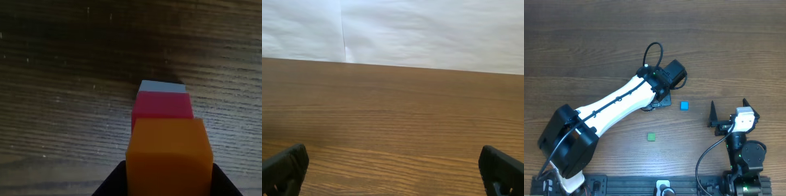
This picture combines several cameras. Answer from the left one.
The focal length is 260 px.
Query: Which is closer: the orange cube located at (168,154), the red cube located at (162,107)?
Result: orange cube
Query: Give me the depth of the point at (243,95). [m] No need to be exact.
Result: 0.15
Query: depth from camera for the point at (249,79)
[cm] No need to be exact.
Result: 15
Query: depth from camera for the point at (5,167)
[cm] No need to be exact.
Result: 19
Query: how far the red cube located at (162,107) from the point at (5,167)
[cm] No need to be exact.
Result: 13
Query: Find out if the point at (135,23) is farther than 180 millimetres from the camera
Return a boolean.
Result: False
